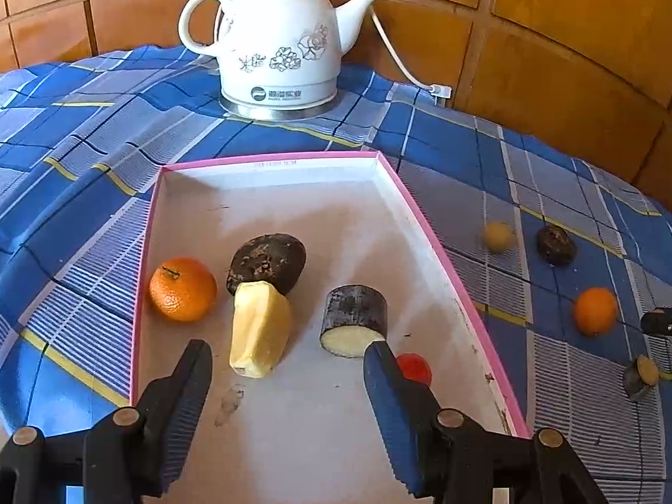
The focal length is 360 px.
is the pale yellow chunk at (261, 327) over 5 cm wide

no

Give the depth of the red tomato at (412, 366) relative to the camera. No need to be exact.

17 cm.

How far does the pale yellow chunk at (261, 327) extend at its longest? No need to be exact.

That's around 5 cm.

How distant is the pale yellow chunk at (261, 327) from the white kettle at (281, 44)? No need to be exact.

My estimate is 30 cm.

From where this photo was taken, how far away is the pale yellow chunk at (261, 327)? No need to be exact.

17 cm.

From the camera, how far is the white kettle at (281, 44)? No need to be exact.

Around 33 cm.

